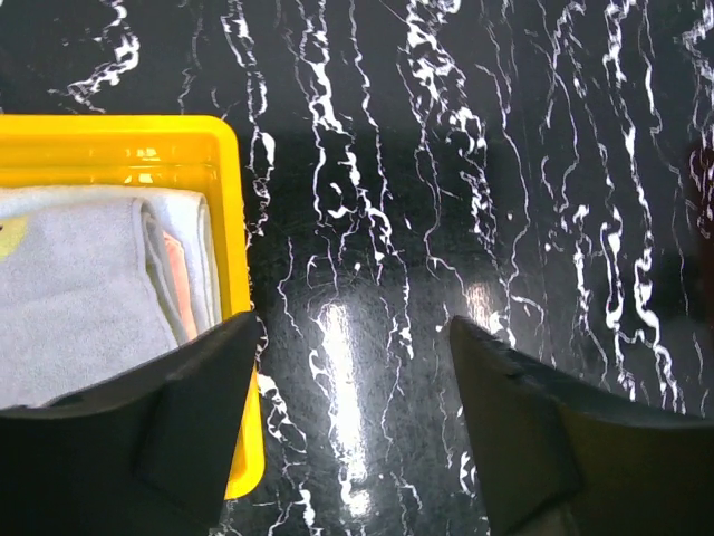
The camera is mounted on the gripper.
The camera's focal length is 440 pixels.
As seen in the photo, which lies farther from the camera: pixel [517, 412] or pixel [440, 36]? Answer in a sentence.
My answer is pixel [440, 36].
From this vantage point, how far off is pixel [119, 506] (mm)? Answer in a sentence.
I'd say 67mm.
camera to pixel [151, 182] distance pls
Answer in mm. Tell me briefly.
About 327mm.
